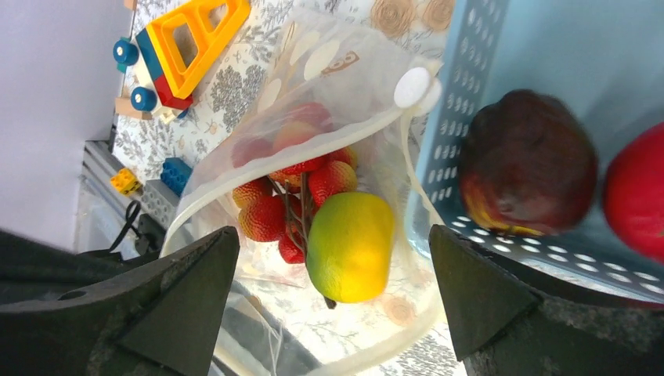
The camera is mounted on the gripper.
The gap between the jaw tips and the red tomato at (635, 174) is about 15 cm.
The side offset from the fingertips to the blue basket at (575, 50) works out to 15 cm to the right.
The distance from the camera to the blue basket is 21 cm.
